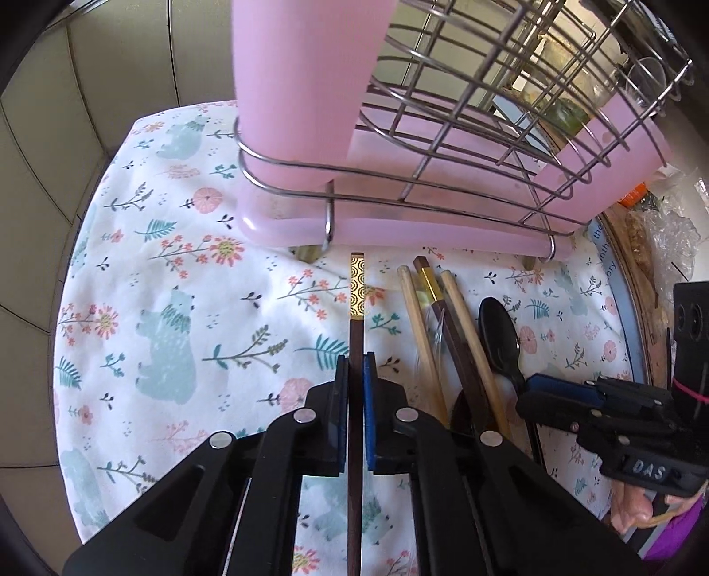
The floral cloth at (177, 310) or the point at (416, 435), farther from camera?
the floral cloth at (177, 310)

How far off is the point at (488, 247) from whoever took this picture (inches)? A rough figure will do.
~6 in

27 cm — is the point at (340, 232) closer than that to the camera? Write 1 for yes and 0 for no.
1

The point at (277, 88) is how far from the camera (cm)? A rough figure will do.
~7 cm

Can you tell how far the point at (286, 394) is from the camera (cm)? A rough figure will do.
~13 cm

